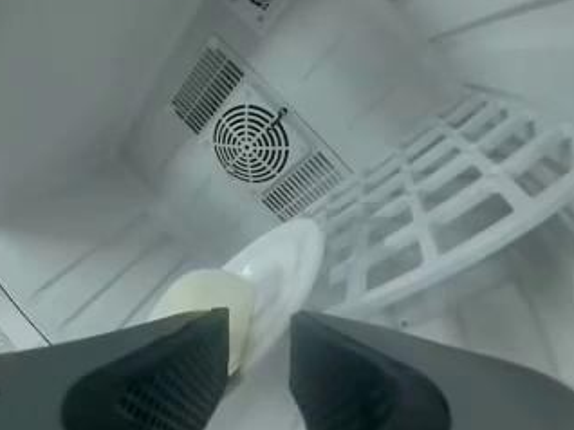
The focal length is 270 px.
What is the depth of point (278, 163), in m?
0.27
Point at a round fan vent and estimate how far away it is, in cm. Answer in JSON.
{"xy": [246, 143], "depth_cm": 26.7}
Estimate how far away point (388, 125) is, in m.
0.22
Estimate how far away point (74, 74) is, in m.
0.19
